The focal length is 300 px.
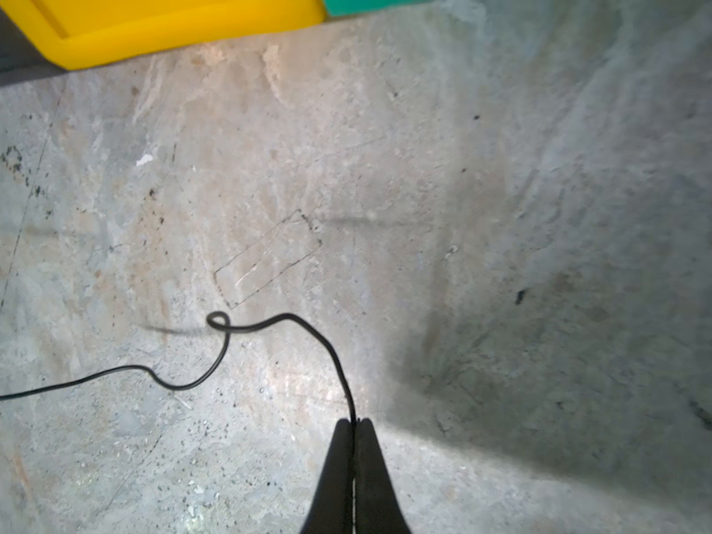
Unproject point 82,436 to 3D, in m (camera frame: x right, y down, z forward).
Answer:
(-0.161, 0.093, 0.176)

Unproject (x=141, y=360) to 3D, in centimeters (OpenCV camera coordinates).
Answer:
(-11.4, 4.7, 15.9)

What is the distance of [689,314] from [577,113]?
0.07m

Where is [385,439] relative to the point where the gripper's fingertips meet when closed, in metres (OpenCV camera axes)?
(0.014, 0.016, 0.027)

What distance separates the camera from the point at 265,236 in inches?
5.22

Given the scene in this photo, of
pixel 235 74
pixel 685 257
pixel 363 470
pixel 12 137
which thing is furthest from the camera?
pixel 12 137

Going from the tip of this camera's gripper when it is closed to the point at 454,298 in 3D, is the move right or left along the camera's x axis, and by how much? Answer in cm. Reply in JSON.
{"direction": "right", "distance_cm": 3.8}

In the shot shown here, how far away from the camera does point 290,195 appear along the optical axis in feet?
0.42

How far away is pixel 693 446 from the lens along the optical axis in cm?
9.4

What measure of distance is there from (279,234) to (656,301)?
133 millimetres

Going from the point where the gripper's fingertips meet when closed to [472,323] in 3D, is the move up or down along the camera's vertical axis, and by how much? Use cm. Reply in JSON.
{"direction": "up", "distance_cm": 3.0}

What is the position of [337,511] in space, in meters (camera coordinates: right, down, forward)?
(-0.004, 0.046, 0.061)

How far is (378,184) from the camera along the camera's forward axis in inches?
4.60

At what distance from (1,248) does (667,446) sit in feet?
1.12

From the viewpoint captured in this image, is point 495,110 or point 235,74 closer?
point 495,110

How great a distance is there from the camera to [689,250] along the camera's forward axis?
9.1 centimetres

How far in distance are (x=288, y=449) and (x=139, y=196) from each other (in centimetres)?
13.8

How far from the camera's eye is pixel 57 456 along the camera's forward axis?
0.18 m

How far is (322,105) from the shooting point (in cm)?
12.1

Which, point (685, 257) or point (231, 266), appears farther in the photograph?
point (231, 266)

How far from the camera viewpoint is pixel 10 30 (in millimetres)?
114

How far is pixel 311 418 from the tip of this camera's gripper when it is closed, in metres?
0.04

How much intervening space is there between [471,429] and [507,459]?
15mm

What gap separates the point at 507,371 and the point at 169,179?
0.551 ft

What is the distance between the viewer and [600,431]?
101mm

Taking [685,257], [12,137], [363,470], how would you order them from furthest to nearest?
1. [12,137]
2. [685,257]
3. [363,470]

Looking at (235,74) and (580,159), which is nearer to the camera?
(580,159)
